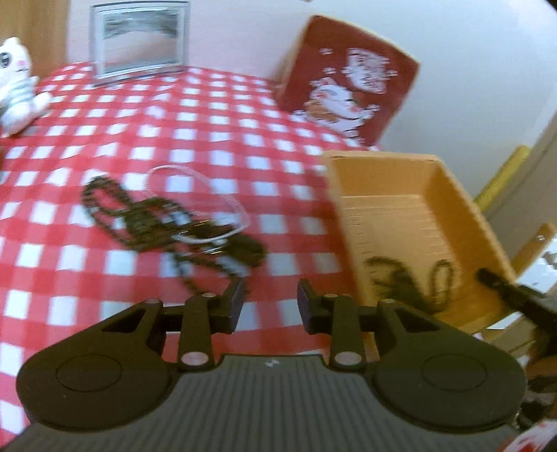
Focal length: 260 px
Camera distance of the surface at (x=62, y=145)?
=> 26.0 cm
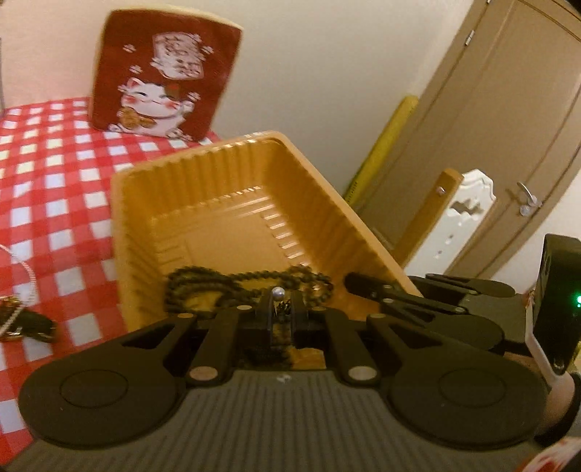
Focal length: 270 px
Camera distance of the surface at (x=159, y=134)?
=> 41.9 cm
